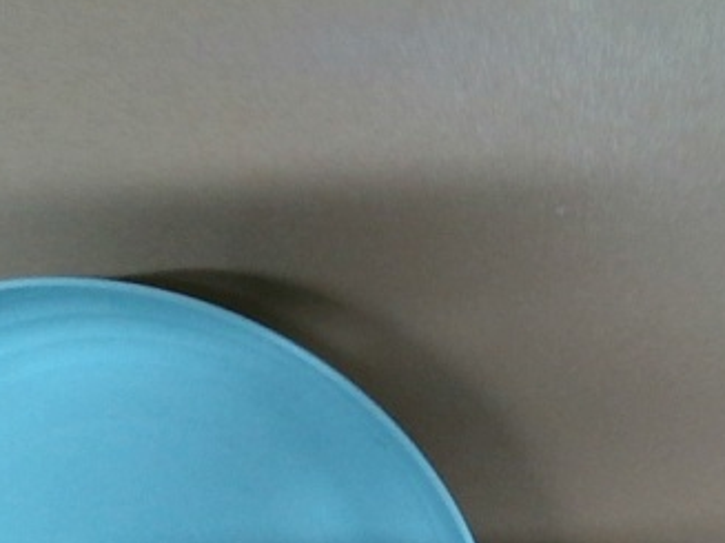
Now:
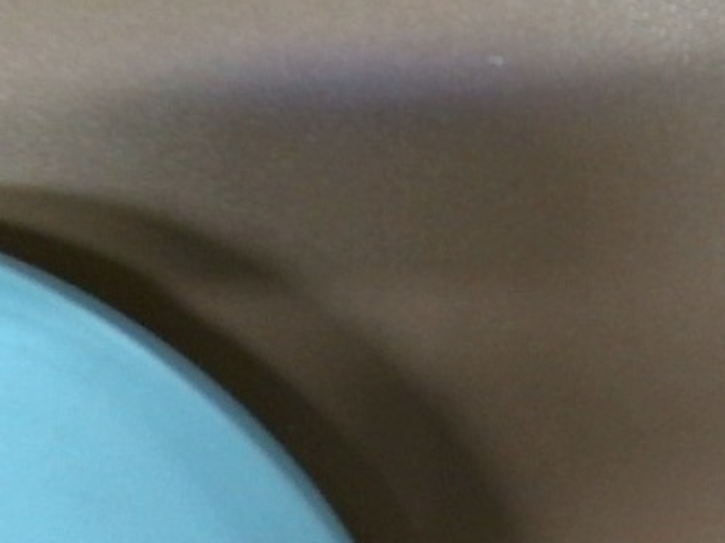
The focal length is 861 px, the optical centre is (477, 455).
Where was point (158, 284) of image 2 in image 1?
[313, 334]
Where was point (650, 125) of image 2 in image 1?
[650, 246]
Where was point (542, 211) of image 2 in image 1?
[579, 296]
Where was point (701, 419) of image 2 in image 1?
[675, 432]
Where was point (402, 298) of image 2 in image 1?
[484, 348]
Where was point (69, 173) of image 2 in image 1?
[260, 258]
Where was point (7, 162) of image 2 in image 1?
[215, 248]
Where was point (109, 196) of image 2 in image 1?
[286, 274]
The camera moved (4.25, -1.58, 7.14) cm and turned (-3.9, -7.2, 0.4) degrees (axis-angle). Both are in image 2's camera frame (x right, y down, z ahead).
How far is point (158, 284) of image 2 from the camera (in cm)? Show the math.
Same point in image 1: (313, 334)
Lens distortion: small
With the camera's turn undone = (313, 334) rotated by (3.9, 7.2, -0.4) degrees = (421, 277)
Parallax in x = 421 - 158 = 263 px
Pixels from centre = 421 - 477 = -56 px
Depth = (focal length * move right - pixels from centre * move ahead) / parallax = (861 * 4.25 - (-56) * 7.14) / 263 = (3659.25 - (-399.84)) / 263 = 4059.09 / 263 = 15.4 cm
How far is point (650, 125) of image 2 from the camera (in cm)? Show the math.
Same point in image 1: (650, 246)
Lens distortion: small
With the camera's turn undone = (650, 246) rotated by (3.9, 7.2, -0.4) degrees = (769, 173)
Parallax in x = 769 - 650 = 119 px
Pixels from centre = 769 - 477 = 292 px
Depth = (focal length * move right - pixels from centre * move ahead) / parallax = (861 * 4.25 - 292 * 7.14) / 119 = (3659.25 - 2084.88) / 119 = 1574.37 / 119 = 13.2 cm
